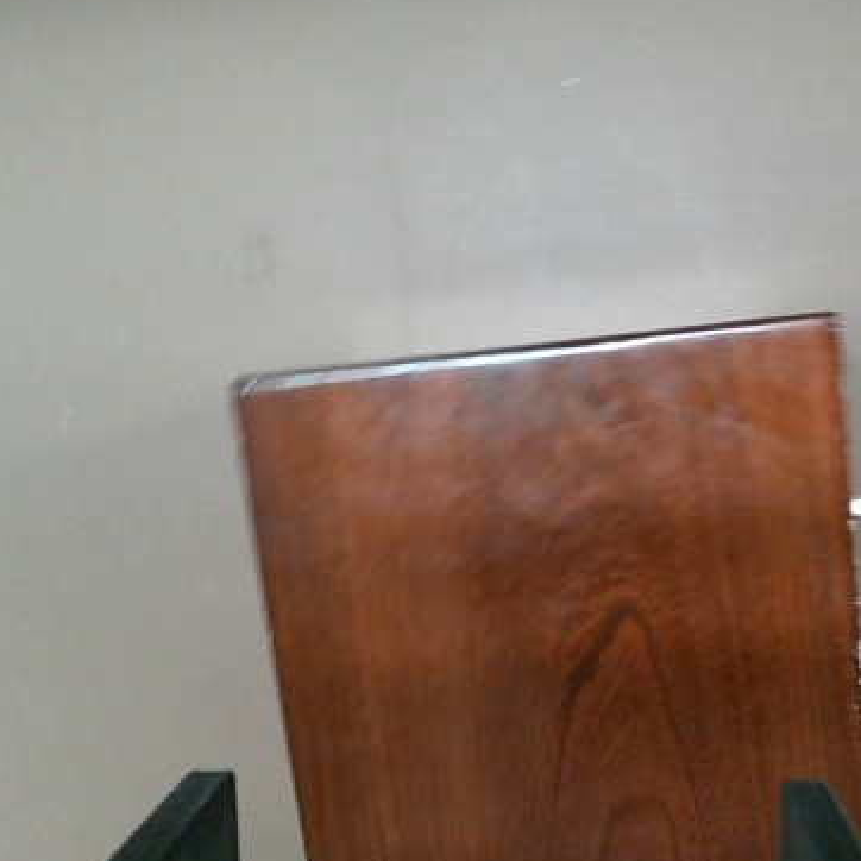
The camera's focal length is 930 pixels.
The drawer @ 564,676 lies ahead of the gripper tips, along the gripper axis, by 231mm.
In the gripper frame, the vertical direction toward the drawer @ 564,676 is down.
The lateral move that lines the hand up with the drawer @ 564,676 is 8mm right.
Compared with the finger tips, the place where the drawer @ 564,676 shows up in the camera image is higher.
